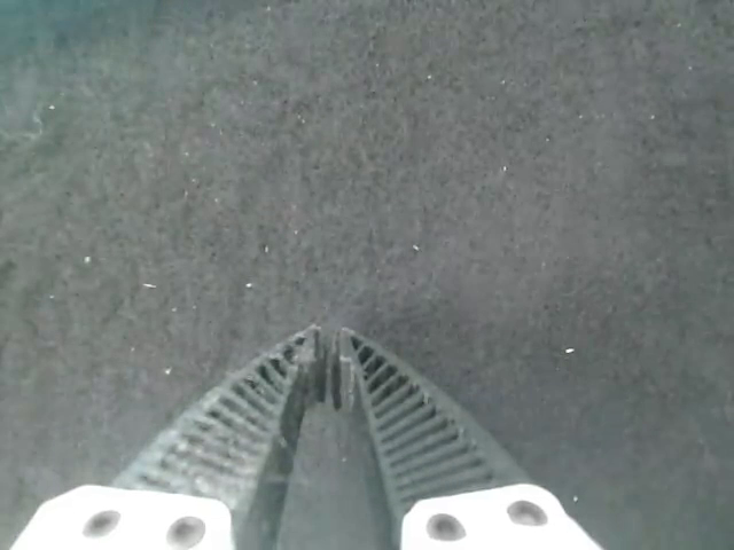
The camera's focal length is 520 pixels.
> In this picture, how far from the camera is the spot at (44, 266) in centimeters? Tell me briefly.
The range from the camera to the spot at (44, 266) is 14.0 cm.
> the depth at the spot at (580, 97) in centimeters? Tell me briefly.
The distance from the camera to the spot at (580, 97) is 13.1 cm.
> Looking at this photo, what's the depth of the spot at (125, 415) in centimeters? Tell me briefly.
From the viewpoint of this photo, the spot at (125, 415) is 13.4 cm away.
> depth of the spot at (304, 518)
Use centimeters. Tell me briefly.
The z-distance from the camera to the spot at (304, 518) is 12.8 cm.
